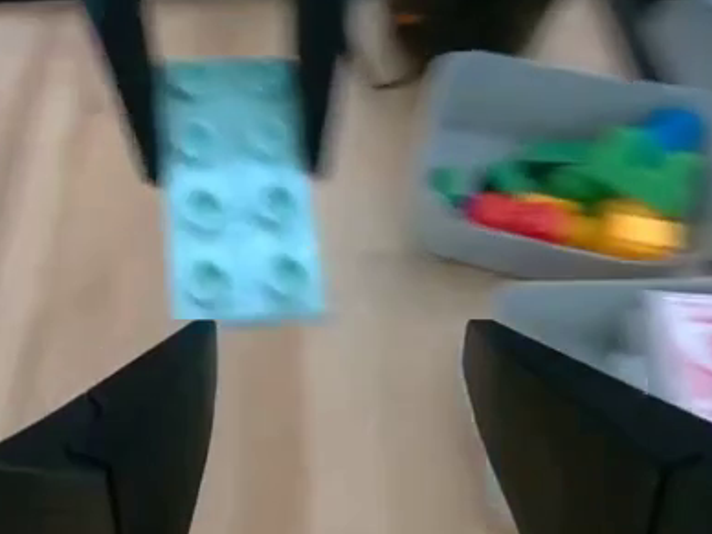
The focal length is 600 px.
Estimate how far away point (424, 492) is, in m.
0.36
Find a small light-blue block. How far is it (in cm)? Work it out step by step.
Location: (237, 210)
Edge pixels: (166, 196), (309, 186)
Span in the image = √((309 - 166)² + (196 - 186)²) = 143 px
Real span ≈ 3.2 cm
Depth = focal length × real span / span in the image = 600 × 3.2 / 143 = 13.4 cm
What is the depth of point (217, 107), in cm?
14.0
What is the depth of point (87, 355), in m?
0.41
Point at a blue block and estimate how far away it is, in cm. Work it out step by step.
Location: (674, 125)
Edge pixels: (645, 130), (703, 130)
Span in the image = 703 - 645 = 58 px
Real span ≈ 3.9 cm
Depth = focal length × real span / span in the image = 600 × 3.9 / 58 = 40.3 cm
